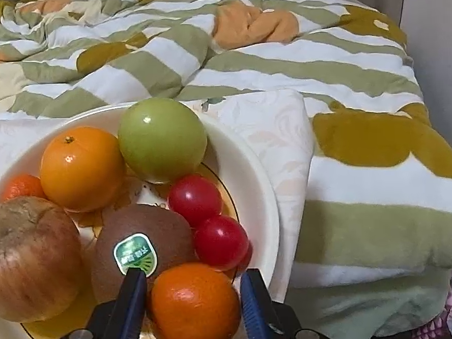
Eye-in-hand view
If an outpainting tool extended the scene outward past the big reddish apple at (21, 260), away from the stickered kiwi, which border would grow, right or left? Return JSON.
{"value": "left"}
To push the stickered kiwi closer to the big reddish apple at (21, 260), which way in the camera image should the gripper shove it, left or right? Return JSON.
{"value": "left"}
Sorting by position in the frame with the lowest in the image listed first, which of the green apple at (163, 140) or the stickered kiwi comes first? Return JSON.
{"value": "the stickered kiwi"}
